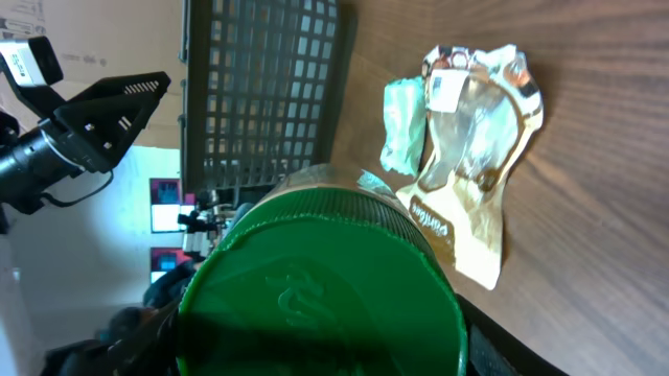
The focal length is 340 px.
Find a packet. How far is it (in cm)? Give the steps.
Location: (482, 90)
Edges: (448, 263), (490, 51)
Apparent size = √((490 − 448)² + (263 − 51)²) = 216 px
Real size ≈ 20.9 cm
Distance = focal length × real size / apparent size = 340 × 20.9 / 216 = 32.9 cm
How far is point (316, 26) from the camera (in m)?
0.55
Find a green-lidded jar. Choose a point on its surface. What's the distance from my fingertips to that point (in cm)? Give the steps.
Where the fingertips would meet: pixel (330, 310), depth ≈ 9.5 cm
Green-lidded jar: pixel (319, 298), depth ≈ 7.1 cm
Ahead = object depth − fingertip depth = 7.1 − 9.5 = -2.4 cm
Right of the fingertips ≈ -0.2 cm
Down from the fingertips ≈ -1.1 cm
Straight-line distance = √(ahead² + right² + down²) = √((-2.4)² + (-0.2)² + (-1.1)²) = 2.6 cm
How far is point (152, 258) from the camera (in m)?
3.55
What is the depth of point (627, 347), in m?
0.22
